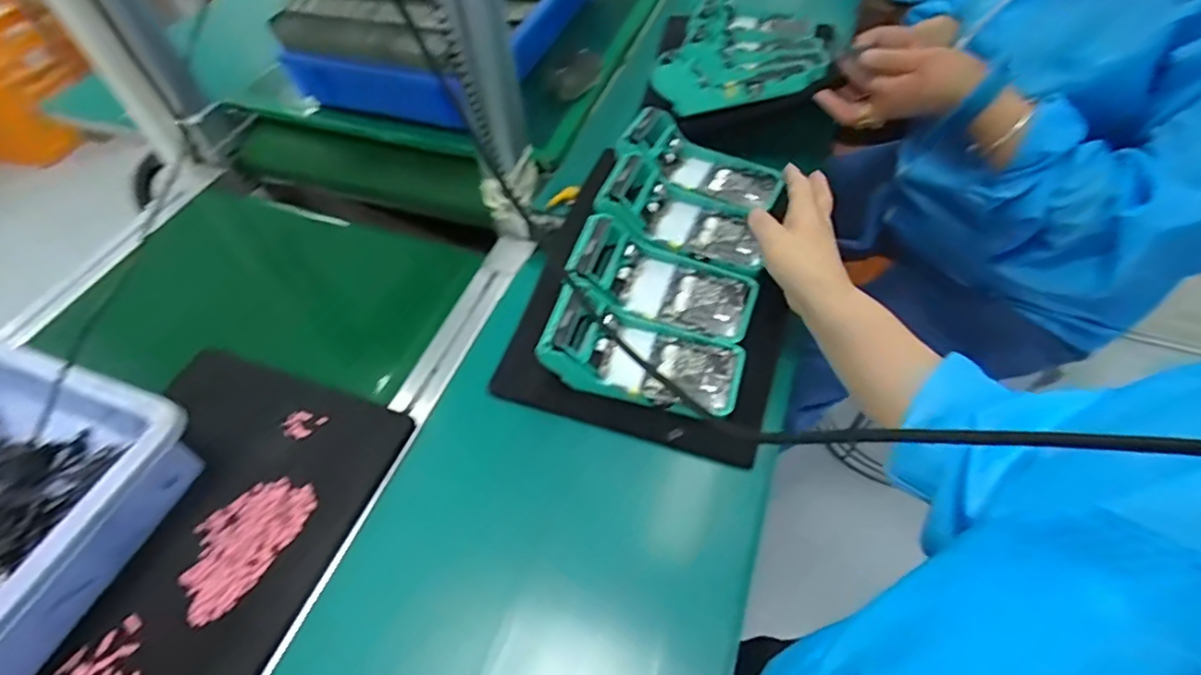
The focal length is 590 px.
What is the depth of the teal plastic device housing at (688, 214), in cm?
59.5
